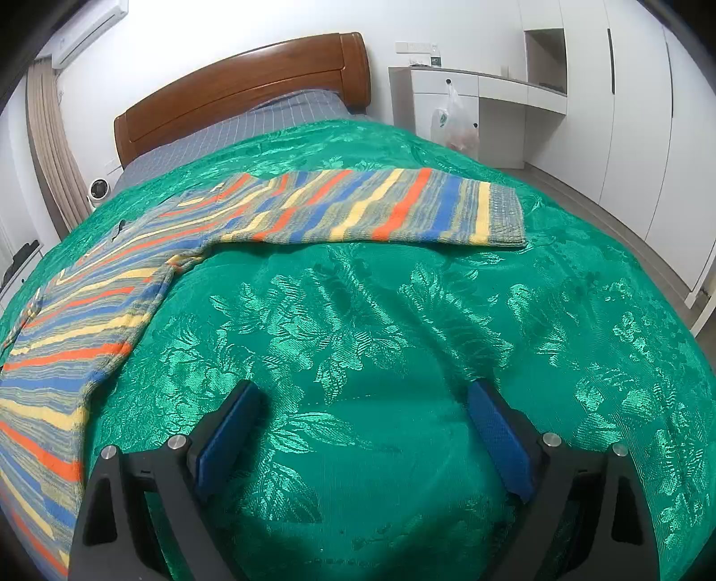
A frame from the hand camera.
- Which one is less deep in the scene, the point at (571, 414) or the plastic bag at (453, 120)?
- the point at (571, 414)
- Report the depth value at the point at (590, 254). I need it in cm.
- about 11.5 centimeters
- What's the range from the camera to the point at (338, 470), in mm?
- about 79 millimeters
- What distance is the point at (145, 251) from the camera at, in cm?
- about 22.2 centimeters
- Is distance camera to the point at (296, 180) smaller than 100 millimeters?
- nope
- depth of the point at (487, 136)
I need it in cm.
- about 166.8 centimeters
